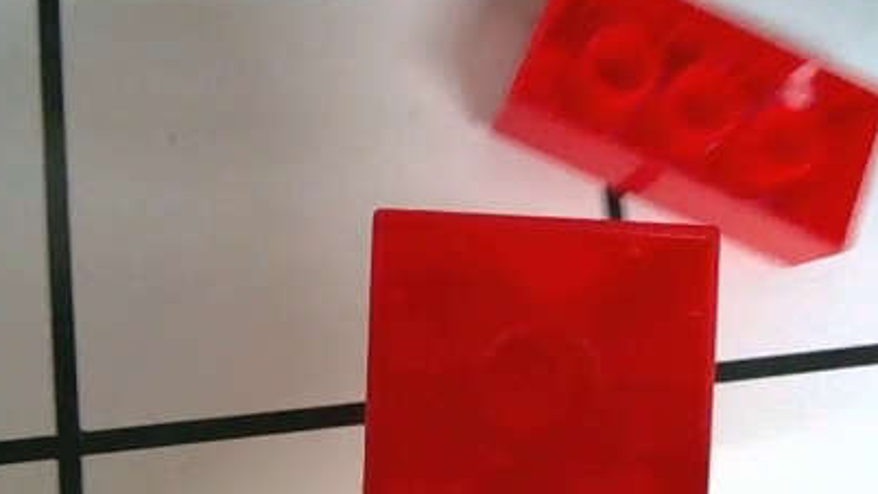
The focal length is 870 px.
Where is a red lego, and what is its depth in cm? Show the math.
Pixel: (697, 114)
Edge pixels: (535, 36), (858, 191)
Apparent span = √((858 − 535)² + (191 − 36)²) = 358 px
Physical span ≈ 6.2 cm
Depth = focal length × physical span / apparent span = 870 × 6.2 / 358 = 15.1 cm
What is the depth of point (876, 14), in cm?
18.3
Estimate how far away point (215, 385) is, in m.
0.148
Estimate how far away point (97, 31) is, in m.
0.153
